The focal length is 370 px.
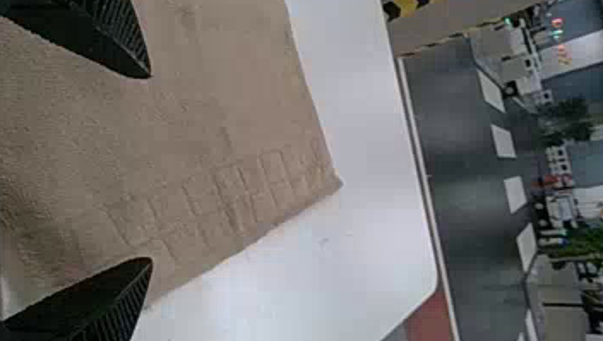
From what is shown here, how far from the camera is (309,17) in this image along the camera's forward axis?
0.474 metres

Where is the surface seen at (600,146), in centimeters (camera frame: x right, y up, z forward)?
(979.0, 79.0, 1219.3)

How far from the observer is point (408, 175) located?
24.81 inches

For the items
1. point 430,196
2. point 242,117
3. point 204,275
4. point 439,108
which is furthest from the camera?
point 439,108

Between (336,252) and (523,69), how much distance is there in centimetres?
865.2

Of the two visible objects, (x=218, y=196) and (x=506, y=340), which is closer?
(x=218, y=196)

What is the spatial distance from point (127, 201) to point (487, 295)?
442.2 cm

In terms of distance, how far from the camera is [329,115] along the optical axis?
0.466m

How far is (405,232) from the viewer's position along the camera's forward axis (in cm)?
57.5

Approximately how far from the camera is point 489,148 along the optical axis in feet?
18.389

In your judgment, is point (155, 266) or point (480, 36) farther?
point (480, 36)

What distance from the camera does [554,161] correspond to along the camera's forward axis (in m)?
12.979

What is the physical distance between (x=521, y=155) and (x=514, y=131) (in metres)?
0.629

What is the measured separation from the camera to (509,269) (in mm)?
5014

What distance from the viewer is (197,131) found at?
301mm

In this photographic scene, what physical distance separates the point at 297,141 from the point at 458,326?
3.235 metres

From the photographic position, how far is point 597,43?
1154.0 centimetres

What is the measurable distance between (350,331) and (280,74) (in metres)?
0.292

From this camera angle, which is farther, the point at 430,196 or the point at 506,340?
the point at 506,340

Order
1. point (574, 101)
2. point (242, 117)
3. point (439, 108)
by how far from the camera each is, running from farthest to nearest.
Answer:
point (574, 101), point (439, 108), point (242, 117)

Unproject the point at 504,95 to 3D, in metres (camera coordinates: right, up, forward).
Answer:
(4.451, 1.658, 8.154)

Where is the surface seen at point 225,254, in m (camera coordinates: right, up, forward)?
(-0.061, -0.067, 0.295)

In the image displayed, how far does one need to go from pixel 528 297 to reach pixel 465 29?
4664 millimetres
